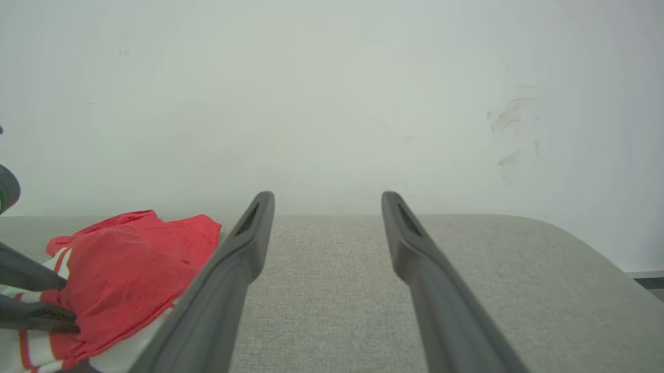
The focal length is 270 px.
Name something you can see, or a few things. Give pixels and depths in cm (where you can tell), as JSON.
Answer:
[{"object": "T-shirt", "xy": [121, 264]}, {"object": "plain pale wall", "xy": [326, 98], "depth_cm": 51.3}]

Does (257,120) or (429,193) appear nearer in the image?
(257,120)

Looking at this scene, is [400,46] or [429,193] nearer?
[400,46]

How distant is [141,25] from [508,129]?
28.16 inches

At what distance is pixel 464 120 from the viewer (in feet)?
1.745

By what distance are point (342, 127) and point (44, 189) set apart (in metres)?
0.725

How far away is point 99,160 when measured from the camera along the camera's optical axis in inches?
22.47

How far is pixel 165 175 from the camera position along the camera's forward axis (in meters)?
0.584

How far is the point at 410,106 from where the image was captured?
0.520m

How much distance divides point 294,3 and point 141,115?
370 millimetres

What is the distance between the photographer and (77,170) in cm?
58.3

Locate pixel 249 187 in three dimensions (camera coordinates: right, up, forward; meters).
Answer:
(-0.180, -0.001, 0.591)

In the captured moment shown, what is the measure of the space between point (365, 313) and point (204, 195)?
487 millimetres

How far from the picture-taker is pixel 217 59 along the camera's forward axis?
48.4cm

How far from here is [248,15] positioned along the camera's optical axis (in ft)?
1.495

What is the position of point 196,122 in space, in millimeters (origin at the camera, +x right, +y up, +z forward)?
(-270, 129, 533)

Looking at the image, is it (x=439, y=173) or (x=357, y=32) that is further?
(x=439, y=173)

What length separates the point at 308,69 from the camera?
492 millimetres
